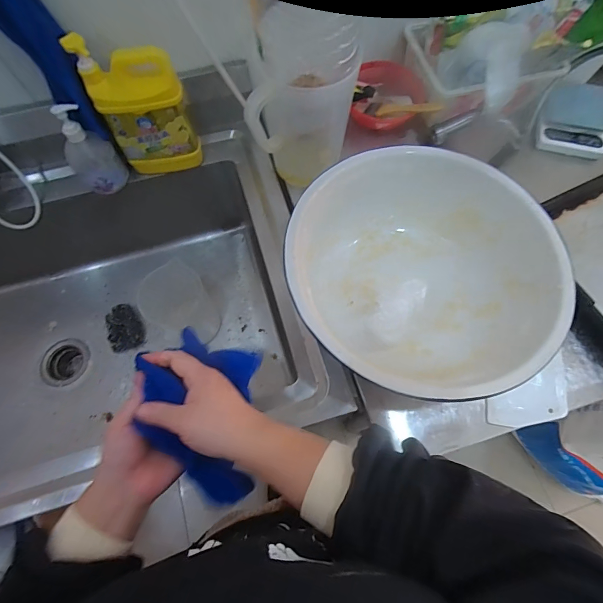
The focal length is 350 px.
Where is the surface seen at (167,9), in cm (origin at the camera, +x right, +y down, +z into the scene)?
(-21.4, -46.7, 56.3)

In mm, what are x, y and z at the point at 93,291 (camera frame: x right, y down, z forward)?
(-553, -28, 936)

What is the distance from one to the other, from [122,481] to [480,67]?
32.88 inches

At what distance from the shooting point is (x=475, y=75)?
0.657 meters

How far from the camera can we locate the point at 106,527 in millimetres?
308

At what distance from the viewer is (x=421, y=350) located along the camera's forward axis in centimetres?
58.1

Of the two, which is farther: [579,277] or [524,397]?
[579,277]

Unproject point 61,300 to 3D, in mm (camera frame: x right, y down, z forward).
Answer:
(-626, -3, 915)

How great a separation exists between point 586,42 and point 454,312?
0.525 meters

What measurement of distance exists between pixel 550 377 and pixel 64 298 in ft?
3.579

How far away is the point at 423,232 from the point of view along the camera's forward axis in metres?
0.639

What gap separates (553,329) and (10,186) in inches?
41.60

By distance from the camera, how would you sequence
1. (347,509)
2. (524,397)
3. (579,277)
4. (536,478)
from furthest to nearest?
(536,478), (579,277), (524,397), (347,509)

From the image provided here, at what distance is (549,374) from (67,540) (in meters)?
0.667

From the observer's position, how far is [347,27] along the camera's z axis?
17.80 inches

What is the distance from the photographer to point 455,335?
60.0cm

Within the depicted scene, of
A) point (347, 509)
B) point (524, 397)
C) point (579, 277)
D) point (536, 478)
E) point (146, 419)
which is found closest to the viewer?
point (347, 509)

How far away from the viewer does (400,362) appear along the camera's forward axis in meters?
0.556

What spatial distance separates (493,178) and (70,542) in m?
0.687

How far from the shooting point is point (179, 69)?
0.628m

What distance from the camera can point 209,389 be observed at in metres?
0.332

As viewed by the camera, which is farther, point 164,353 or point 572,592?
point 164,353

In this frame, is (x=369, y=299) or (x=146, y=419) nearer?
(x=146, y=419)
